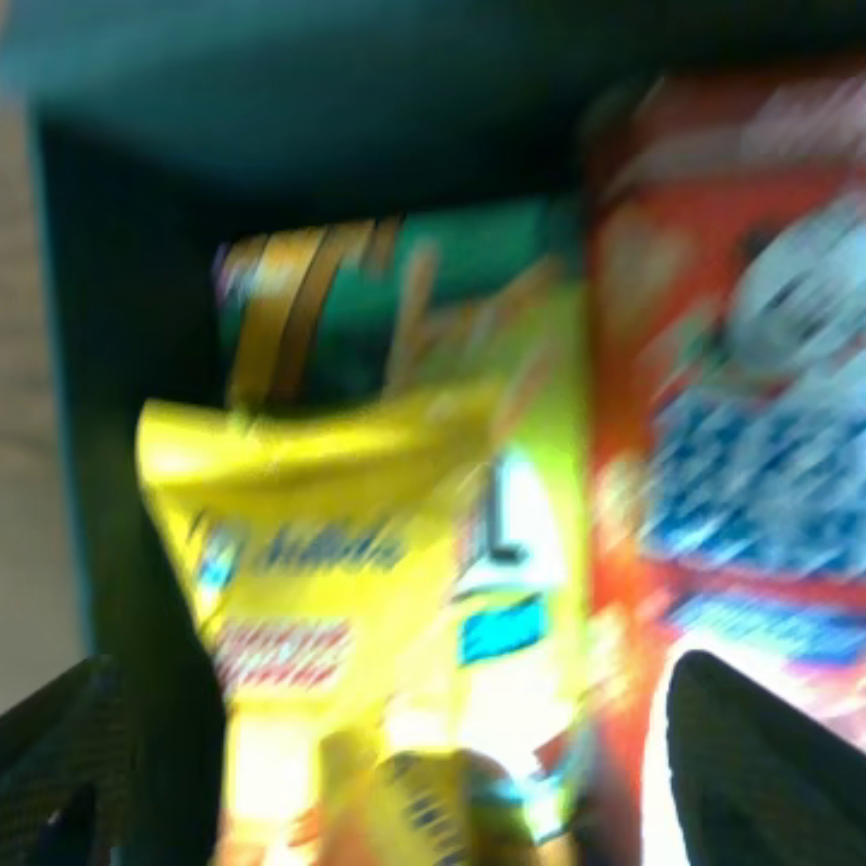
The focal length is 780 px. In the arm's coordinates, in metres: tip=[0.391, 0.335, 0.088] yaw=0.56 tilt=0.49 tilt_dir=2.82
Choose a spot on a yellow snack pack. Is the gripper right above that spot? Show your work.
Yellow snack pack: at (311, 513)
Where the gripper would land: (480, 603)
Error right in the picture ≈ -0.022 m
Error up in the picture ≈ 0.020 m
Picture right, in the arm's axes = (cos(yaw), sin(yaw)) = (cos(0.56), sin(0.56)) = (0.847, 0.531)
Picture up, in the arm's axes = (-sin(yaw), cos(yaw)) = (-0.531, 0.847)
Move = error right × picture right + error up × picture up = -0.022 × (0.847, 0.531) + 0.020 × (-0.531, 0.847) = (-0.029, 0.005) m
New position = tip + move = (0.391, 0.335) + (-0.029, 0.005) = (0.362, 0.340) m
Length of the move = √((-0.029)² + 0.005²) = 0.029 m
Lined up (within 0.02 m)? 0.029 ≥ 0.02, so no
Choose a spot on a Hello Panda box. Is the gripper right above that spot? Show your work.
Hello Panda box: at (845, 224)
Where the gripper would land: (480, 603)
Error right in the picture ≈ 0.057 m
Error up in the picture ≈ 0.065 m
Picture right, in the arm's axes = (cos(yaw), sin(yaw)) = (cos(0.56), sin(0.56)) = (0.847, 0.531)
Picture up, in the arm's axes = (-sin(yaw), cos(yaw)) = (-0.531, 0.847)
Move = error right × picture right + error up × picture up = 0.057 × (0.847, 0.531) + 0.065 × (-0.531, 0.847) = (0.014, 0.085) m
New position = tip + move = (0.391, 0.335) + (0.014, 0.085) = (0.405, 0.420) m
Length of the move = √(0.014² + 0.085²) = 0.086 m
Lined up (within 0.02 m)? 0.086 ≥ 0.02, so no
